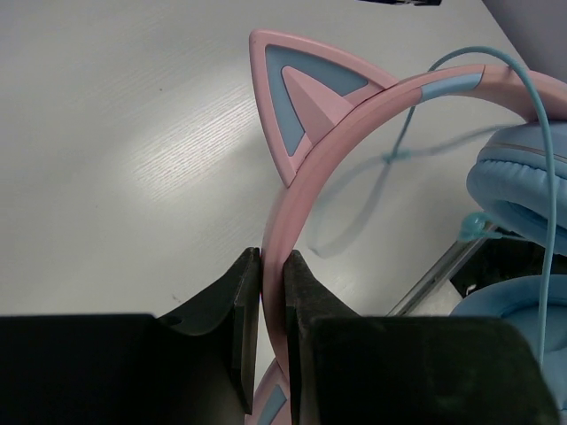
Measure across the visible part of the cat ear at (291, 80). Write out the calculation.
True size: about 4.2 cm
Edges: (249, 36), (335, 126)
Size in the image = sqrt((335 - 249)^2 + (126 - 36)^2) = 124 px
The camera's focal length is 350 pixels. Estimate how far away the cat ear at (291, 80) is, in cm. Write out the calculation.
Depth = focal length * true size / size in the image = 350 * 4.2 / 124 = 11.9 cm
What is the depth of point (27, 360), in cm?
3.1
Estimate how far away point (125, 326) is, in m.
0.03
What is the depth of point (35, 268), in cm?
34.0
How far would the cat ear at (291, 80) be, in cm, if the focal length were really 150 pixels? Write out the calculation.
Depth = focal length * true size / size in the image = 150 * 4.2 / 124 = 5.1 cm
